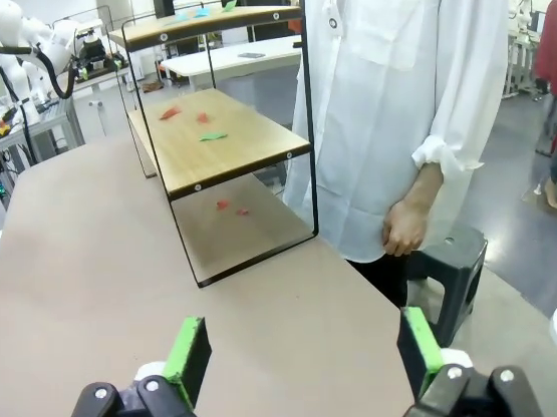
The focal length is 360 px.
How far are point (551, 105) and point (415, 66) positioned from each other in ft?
8.017

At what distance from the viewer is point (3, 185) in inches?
77.64

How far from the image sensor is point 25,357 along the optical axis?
16.04 inches

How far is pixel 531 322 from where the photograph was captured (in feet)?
3.666

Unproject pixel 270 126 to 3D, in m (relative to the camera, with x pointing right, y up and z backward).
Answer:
(-0.013, 0.126, -0.549)

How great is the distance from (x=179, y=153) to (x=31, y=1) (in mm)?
5907

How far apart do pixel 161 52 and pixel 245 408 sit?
6114 mm

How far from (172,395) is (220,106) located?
24.64 inches

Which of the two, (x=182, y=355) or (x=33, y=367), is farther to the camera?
(x=33, y=367)

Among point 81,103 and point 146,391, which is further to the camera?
point 81,103

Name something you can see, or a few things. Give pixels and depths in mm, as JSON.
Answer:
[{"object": "shelf", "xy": [219, 143], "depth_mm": 515}]

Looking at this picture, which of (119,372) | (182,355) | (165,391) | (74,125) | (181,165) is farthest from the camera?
(74,125)

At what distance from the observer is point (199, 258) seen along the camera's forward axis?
561mm

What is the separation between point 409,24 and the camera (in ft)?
1.558

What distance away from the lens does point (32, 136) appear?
1991 millimetres

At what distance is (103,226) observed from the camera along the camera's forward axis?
2.175 ft

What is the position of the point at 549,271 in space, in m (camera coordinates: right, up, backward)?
(1.249, -0.282, -1.319)

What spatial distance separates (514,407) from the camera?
69 millimetres
